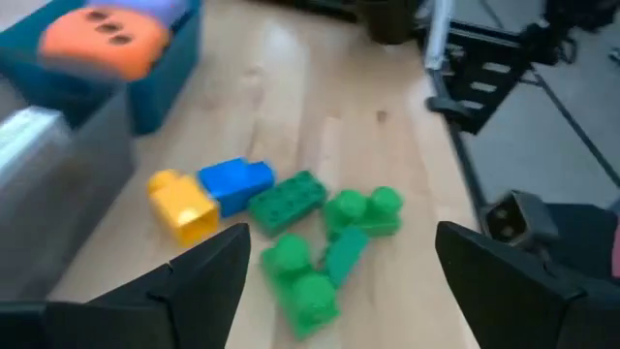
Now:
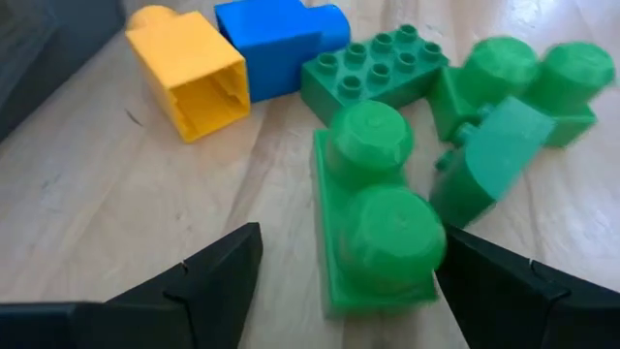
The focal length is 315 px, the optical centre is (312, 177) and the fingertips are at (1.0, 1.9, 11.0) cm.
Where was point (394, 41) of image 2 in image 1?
[298, 182]
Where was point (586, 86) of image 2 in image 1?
[387, 212]
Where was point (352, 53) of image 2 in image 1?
[275, 193]
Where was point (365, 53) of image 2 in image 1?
[282, 192]
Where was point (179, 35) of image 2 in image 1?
[181, 192]
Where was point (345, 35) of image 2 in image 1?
[271, 181]
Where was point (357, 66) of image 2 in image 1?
[278, 201]
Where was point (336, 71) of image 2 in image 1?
[266, 205]
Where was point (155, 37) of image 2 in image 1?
[167, 195]
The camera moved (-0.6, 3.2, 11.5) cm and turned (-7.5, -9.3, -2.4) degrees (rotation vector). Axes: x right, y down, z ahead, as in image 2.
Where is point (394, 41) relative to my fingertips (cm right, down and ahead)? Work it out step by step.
In image 1: (298, 182)
Lens distortion: small
Corrected for the turn = (298, 182) rotated by (7.5, 9.3, 2.4) degrees = (350, 141)
Shift in y = 141 - 41 = 100 px
Pixels from centre = 141 - 177 = -36 px
Depth = (focal length * move down - pixels from centre * move ahead) / shift = (315 * 3.2 - (-36) * 11.5) / 100 = (1008 - (-414)) / 100 = 1422 / 100 = 14.2 cm
Right of the camera = (x - centre x) * depth / focal length = (394 - 312) * 14.2 / 315 = 3.7 cm
Down from the camera = (y - centre y) * depth / focal length = (41 - 177) * 14.2 / 315 = -6.1 cm
Offset = (right, down, depth) - fingertips = (3.7, -6.1, 14.2) - (1.0, 1.9, 11.0) = (2.7, -8.0, 3.2) cm
Would closing now pinch that exact spot? no
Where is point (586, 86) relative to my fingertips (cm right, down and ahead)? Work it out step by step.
In image 1: (387, 212)
Lens distortion: small
Corrected for the turn = (387, 212) rotated by (7.5, 9.3, 2.4) degrees = (442, 176)
Shift in x = 442 - 586 = -144 px
Pixels from centre = 442 - 312 = 130 px
Depth = (focal length * move right - pixels from centre * move ahead) / shift = (315 * (-0.6) - 130 * 11.5) / (-144) = (-189 - 1495) / (-144) = -1684 / (-144) = 11.7 cm
Right of the camera = (x - centre x) * depth / focal length = (586 - 312) * 11.7 / 315 = 10.2 cm
Down from the camera = (y - centre y) * depth / focal length = (86 - 177) * 11.7 / 315 = -3.4 cm
Offset = (right, down, depth) - fingertips = (10.2, -3.4, 11.7) - (1.0, 1.9, 11.0) = (9.2, -5.3, 0.7) cm
Would closing now pinch that exact spot? no
